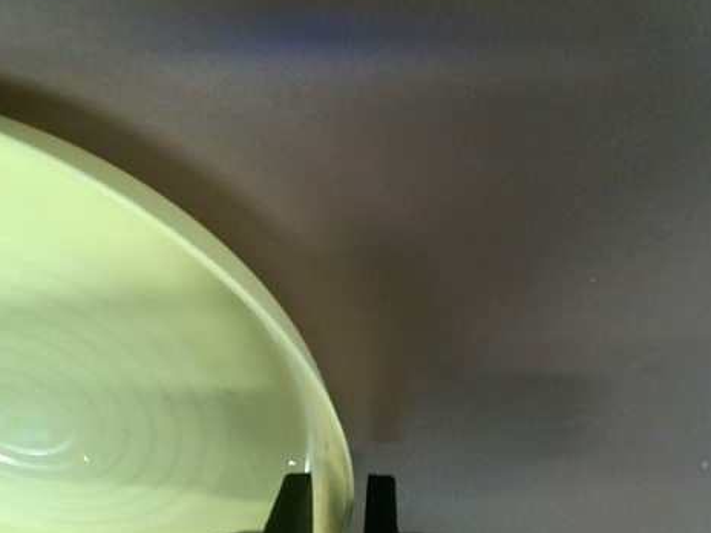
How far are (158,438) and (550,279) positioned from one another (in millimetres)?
113

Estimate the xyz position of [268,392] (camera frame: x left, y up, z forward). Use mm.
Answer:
(22, -32, 150)

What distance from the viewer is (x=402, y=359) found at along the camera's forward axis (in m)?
0.143

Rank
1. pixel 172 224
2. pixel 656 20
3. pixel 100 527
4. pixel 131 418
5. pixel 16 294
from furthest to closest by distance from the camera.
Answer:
1. pixel 100 527
2. pixel 131 418
3. pixel 16 294
4. pixel 172 224
5. pixel 656 20

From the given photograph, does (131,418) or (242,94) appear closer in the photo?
(242,94)

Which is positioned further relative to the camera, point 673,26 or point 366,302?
point 366,302

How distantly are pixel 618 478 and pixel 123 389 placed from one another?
13.6 cm

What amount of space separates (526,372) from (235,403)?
0.244 feet

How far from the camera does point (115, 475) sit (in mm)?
175

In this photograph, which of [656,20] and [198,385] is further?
[198,385]

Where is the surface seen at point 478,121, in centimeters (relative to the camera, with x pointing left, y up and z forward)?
(-2.3, 2.7, 11.1)

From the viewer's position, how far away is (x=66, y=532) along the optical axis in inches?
7.54

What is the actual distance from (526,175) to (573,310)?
0.116ft

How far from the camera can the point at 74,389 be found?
156mm

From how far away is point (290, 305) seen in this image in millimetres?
137

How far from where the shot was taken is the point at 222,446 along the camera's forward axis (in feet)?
0.534

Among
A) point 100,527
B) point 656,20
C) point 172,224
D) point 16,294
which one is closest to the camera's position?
point 656,20

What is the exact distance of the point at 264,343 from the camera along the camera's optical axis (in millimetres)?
140

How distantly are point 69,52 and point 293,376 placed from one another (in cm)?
8.2

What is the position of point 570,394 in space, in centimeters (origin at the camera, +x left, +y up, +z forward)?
(-5.4, -3.2, 14.4)

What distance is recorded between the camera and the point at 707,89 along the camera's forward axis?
104 millimetres

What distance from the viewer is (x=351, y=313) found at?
0.449 ft
